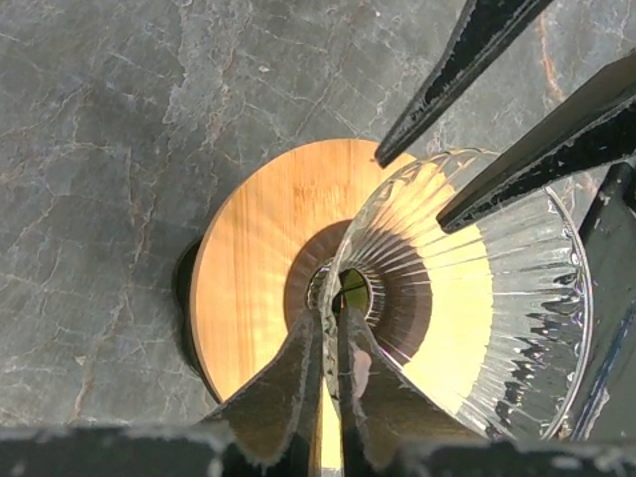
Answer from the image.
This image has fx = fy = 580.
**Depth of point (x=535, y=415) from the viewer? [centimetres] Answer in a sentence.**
In camera coordinates, point (x=535, y=415) has a depth of 18.7 cm.

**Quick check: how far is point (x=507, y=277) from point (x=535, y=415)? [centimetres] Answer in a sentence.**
Measured point to point, point (x=507, y=277) and point (x=535, y=415) are 4.7 cm apart.

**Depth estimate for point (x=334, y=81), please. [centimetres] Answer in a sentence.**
From where the picture was taken, point (x=334, y=81) is about 31.9 cm away.

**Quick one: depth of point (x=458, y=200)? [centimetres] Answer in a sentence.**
The distance between the lens and point (x=458, y=200) is 15.0 cm.

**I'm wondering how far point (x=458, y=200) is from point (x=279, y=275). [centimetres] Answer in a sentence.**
Going straight from point (x=279, y=275) to point (x=458, y=200) covers 7.3 cm.

